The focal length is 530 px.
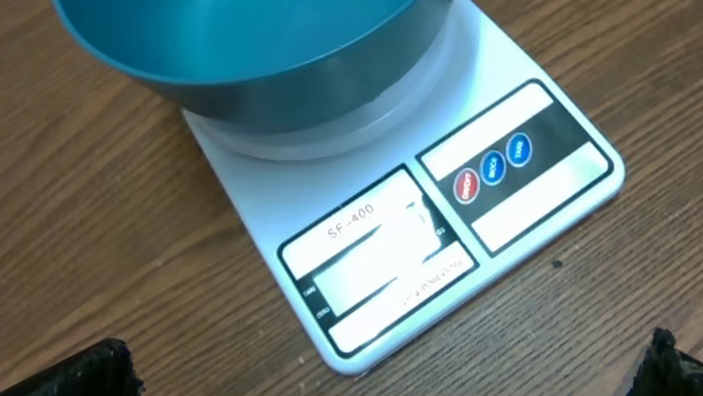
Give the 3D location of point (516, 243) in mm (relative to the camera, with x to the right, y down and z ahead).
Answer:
(69, 19, 215)

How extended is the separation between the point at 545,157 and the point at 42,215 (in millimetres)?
259

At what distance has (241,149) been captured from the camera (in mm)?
243

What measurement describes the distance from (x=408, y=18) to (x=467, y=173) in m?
0.082

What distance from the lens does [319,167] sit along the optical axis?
0.787ft

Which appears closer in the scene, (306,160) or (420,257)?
(420,257)

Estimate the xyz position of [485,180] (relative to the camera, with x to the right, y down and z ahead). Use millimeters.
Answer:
(59, -8, 224)

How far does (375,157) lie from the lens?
23.6 cm

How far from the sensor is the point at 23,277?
0.279 meters

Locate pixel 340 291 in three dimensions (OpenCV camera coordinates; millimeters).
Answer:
(-4, 39, 220)

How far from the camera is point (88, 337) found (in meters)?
0.258

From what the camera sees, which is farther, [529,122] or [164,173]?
[164,173]

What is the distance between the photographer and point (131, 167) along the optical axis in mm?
292

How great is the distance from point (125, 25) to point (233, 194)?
86mm

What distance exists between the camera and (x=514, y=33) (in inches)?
10.75

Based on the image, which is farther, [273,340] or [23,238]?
[23,238]

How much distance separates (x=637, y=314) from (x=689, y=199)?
58 millimetres

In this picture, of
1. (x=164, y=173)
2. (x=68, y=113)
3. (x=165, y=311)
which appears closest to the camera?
(x=165, y=311)

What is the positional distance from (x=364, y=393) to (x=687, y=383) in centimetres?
15.7

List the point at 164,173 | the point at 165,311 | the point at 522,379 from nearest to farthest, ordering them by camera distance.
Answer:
the point at 522,379, the point at 165,311, the point at 164,173

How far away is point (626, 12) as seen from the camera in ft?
0.865

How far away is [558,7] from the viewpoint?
27.4 cm

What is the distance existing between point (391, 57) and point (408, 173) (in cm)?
6.2
